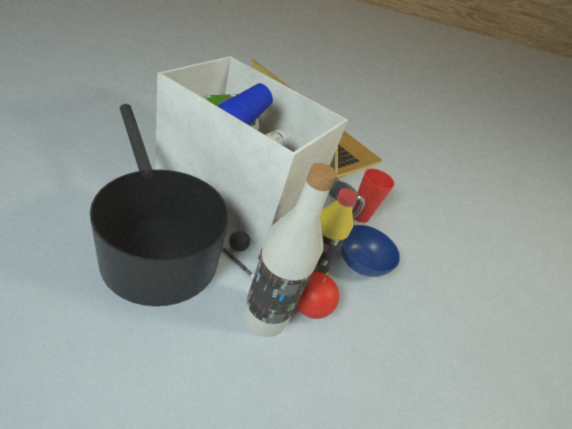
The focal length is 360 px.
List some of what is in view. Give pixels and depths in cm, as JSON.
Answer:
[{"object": "bottle", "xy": [289, 257], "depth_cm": 45.0}, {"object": "bowl", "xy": [370, 251], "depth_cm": 76.8}, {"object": "ball", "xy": [239, 240], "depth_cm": 66.0}, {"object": "cup", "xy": [373, 192], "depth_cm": 77.6}]

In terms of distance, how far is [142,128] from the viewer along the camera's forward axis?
35.16 inches

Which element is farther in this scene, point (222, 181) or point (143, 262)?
point (222, 181)

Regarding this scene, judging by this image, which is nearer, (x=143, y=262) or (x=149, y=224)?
(x=143, y=262)

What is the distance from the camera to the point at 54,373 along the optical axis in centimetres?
46.3

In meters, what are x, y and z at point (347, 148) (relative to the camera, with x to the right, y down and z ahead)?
(0.177, -0.190, 1.057)

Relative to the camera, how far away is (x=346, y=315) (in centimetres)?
64.3

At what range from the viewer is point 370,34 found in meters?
2.17

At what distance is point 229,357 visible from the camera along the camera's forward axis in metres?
0.54

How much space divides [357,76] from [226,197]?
1.12 m

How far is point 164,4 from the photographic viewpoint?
159.8cm

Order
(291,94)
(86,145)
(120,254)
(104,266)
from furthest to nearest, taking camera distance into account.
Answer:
(86,145) > (291,94) > (104,266) > (120,254)

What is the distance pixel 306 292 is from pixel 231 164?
25.9cm

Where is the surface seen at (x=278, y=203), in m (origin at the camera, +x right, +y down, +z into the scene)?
(-0.013, -0.019, 0.633)

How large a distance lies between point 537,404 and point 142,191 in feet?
2.50

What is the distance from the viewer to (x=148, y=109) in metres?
0.96

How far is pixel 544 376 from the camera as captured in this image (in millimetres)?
658

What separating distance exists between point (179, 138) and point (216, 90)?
0.18 metres
